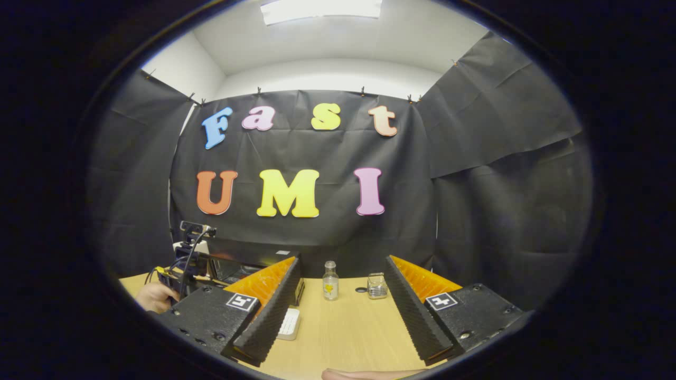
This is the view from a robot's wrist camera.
[INFO] range to point [385, 203]: 0.89 metres
[INFO] deeper object, point [281, 160] vs point [410, 97]: point [410, 97]
[INFO] spatial distance point [393, 95] to point [268, 260]: 1.41 metres
[INFO] closer to viewer point [393, 95] vs point [353, 260]: point [353, 260]
[INFO] viewer distance to point [387, 70]: 1.47 metres
